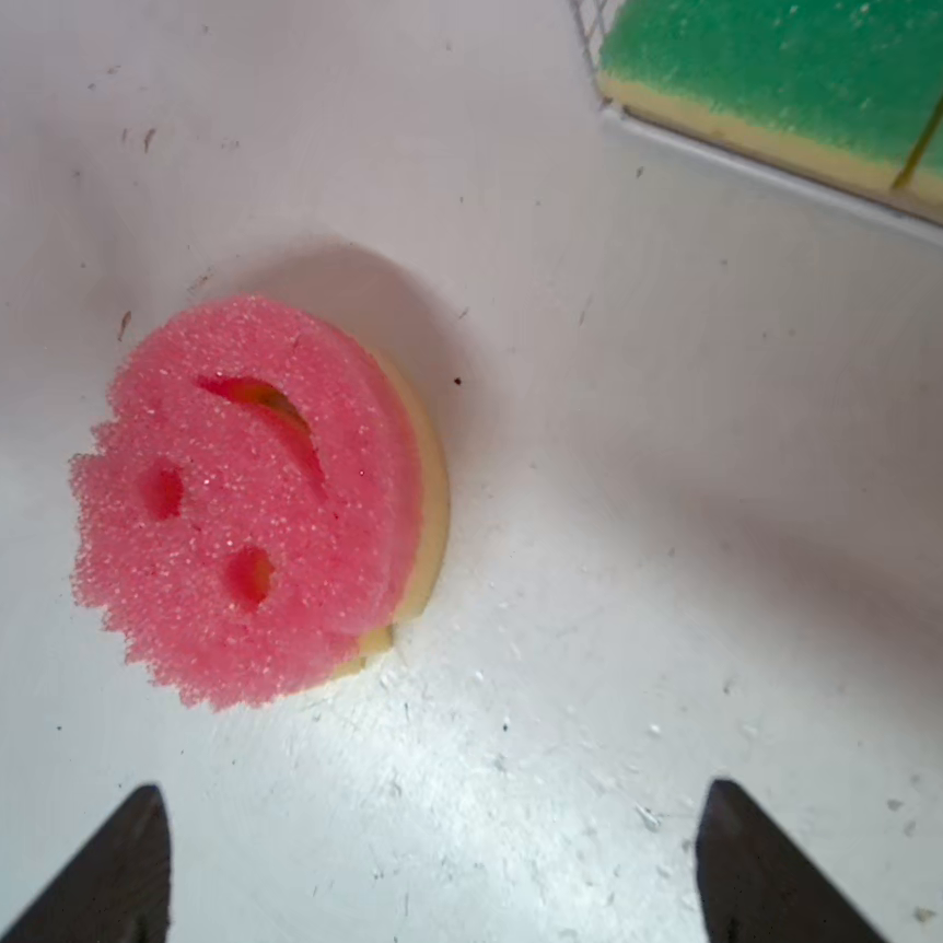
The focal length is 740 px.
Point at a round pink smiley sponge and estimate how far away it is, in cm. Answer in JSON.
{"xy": [263, 486], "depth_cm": 19.0}
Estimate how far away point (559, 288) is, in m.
0.202
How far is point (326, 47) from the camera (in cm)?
24.3
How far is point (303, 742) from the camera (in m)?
0.218
